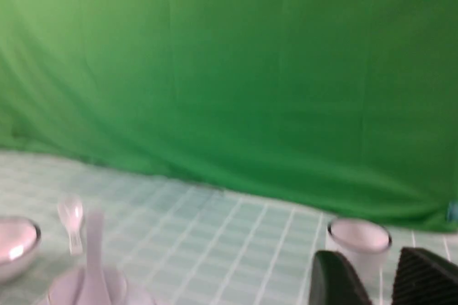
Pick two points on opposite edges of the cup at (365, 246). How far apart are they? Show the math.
Actual span ~ 7.8 cm
Endpoints: (335, 219), (383, 263)
Apparent span = sqrt((383 - 335)**2 + (263 - 219)**2) = 65 px
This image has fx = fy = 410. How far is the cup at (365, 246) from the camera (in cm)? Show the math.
Depth = focal length * actual span / apparent span = 410 * 7.8 / 65 = 49.2 cm
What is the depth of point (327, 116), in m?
0.64
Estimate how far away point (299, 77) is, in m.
0.63
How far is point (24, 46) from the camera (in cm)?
81.0
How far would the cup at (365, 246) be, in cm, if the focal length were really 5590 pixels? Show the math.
Depth = focal length * actual span / apparent span = 5590 * 7.8 / 65 = 670.8 cm
